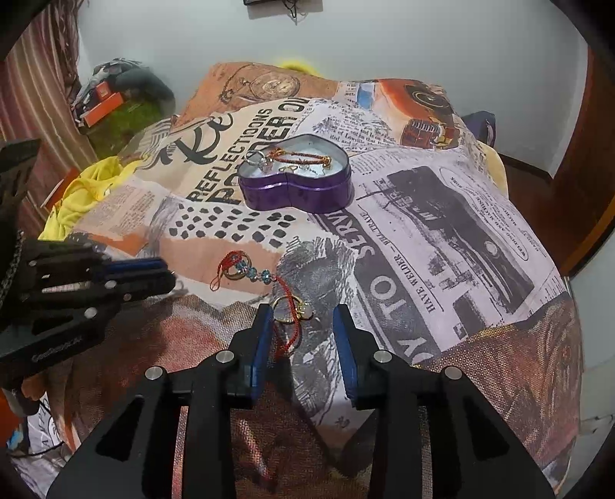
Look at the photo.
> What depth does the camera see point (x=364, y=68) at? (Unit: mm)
994 millimeters
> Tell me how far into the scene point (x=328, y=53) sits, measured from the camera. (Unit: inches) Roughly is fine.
38 inches
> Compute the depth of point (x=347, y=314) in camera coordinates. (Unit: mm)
106 millimeters
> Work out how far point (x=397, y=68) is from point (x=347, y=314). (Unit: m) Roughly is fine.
1.45 meters
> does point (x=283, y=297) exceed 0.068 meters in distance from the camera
Yes
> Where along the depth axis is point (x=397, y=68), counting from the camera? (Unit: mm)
937 millimeters
